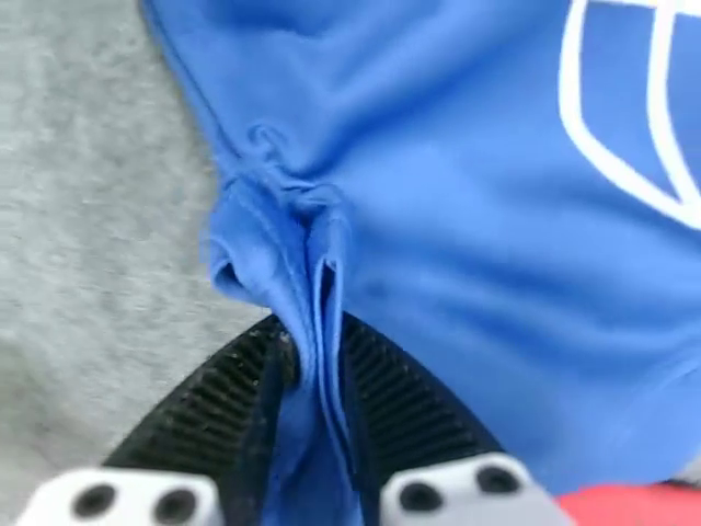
Depth reading at the red shirt seen at (624, 510)? ~17.1 cm
Let me know the depth of the blue shirt seen at (493, 219). ~14.0 cm
Quick check: how far is the blue shirt seen at (493, 219) from the spot at (274, 249)? ~6.2 cm
